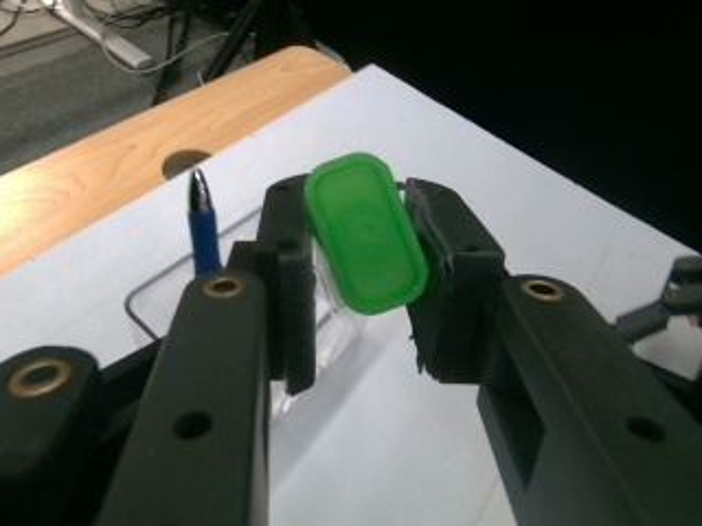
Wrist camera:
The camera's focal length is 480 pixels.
What does the green-capped container measure across (centimetres)?
1.8
What's the real length of the green-capped container, longest dimension (centimetres)?
3.2
How far apart, point to point, are the pen at (202,226) and the green-capped container at (365,235) (centimetres)?
10.9
In this picture, how far from the camera is the pen (centimetres)?
18.7
What depth does the camera see the green-capped container at (centimetres)?
9.4
